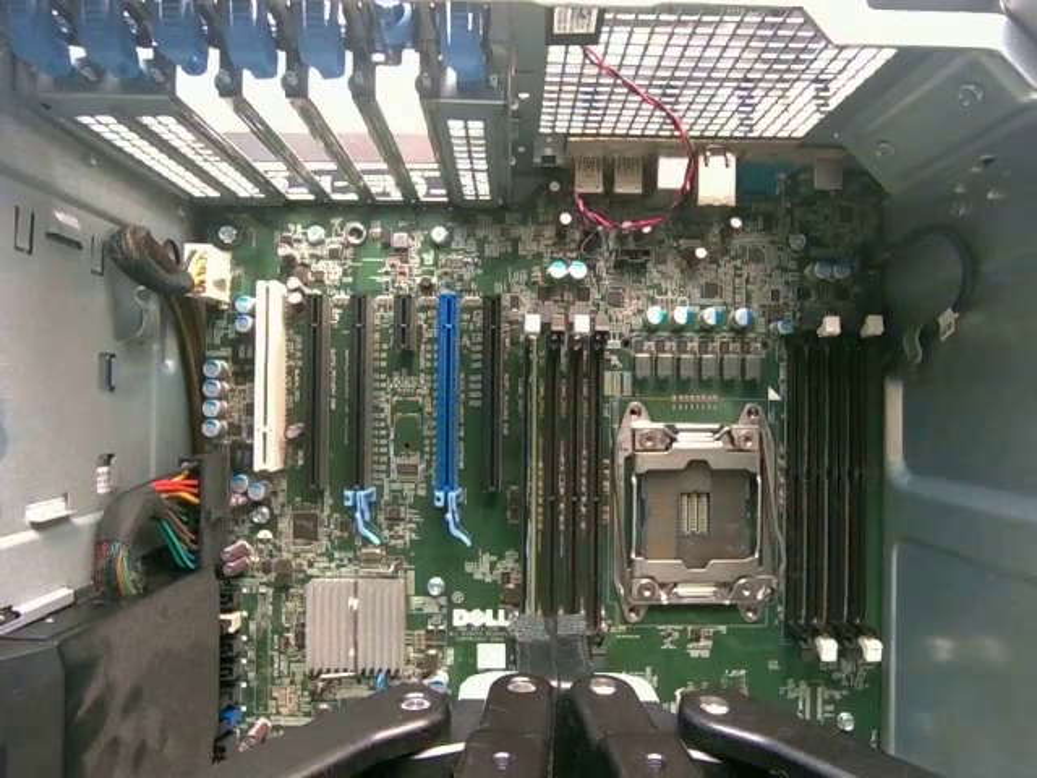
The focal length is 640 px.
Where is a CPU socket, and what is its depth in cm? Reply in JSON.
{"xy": [692, 543], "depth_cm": 30.2}
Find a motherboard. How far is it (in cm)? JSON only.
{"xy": [491, 417], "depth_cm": 30.0}
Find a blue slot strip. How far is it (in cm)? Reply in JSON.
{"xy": [448, 495], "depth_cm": 29.0}
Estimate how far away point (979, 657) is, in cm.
24.5
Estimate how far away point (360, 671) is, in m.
0.295
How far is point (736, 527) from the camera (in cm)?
30.3
